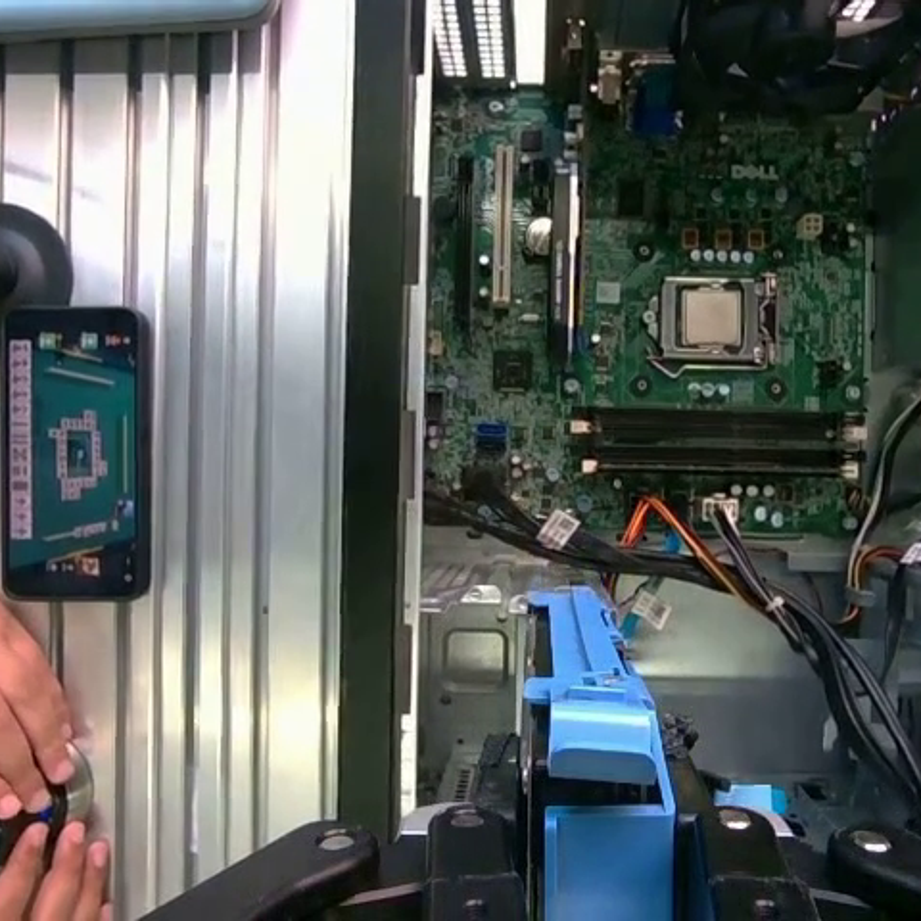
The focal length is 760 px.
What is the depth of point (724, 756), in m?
0.436
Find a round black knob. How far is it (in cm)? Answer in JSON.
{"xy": [2, 835], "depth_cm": 40.0}
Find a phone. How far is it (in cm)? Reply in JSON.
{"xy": [75, 449], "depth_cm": 42.4}
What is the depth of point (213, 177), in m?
0.436
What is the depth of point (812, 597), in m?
0.428
